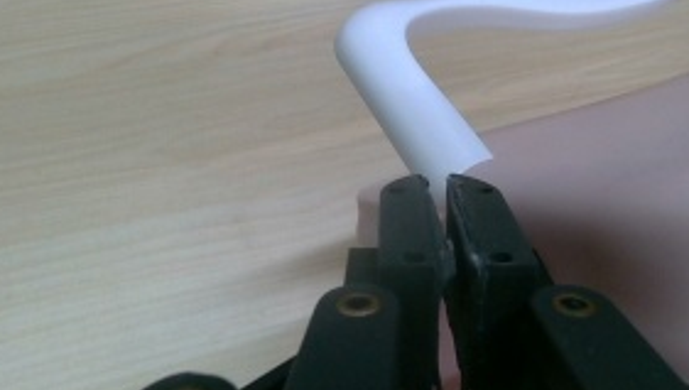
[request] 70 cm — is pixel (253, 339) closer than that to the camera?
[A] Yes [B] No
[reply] A
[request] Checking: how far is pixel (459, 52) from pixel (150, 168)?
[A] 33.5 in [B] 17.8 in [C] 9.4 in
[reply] C
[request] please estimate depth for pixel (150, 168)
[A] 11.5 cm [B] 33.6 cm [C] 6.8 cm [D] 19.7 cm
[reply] B
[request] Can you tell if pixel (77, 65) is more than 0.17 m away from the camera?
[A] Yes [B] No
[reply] A
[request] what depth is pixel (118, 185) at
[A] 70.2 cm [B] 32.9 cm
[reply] B
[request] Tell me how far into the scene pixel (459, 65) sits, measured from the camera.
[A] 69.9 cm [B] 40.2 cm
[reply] B
